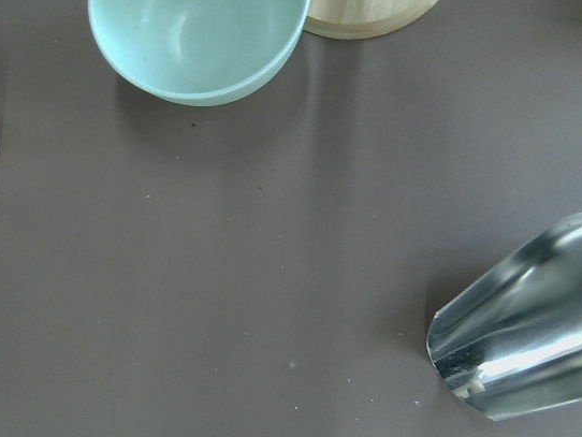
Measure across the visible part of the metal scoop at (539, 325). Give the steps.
Real size ~ 9.8 cm
Opposite edges: (520, 248), (559, 406)
Size in the image = sqrt((559 - 520)**2 + (406 - 248)**2) = 163 px
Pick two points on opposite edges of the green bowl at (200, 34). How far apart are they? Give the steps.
Real size ~ 12.1 cm
Opposite edges: (98, 44), (296, 44)
Size in the image = 296 - 98 = 198 px
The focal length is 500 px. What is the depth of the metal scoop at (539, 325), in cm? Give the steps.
Depth = focal length * real size / size in the image = 500 * 9.8 / 163 = 30.1 cm
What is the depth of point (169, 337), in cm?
33.4
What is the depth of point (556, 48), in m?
0.332
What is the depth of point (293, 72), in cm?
34.8
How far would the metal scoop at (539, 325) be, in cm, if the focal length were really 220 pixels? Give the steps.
Depth = focal length * real size / size in the image = 220 * 9.8 / 163 = 13.2 cm
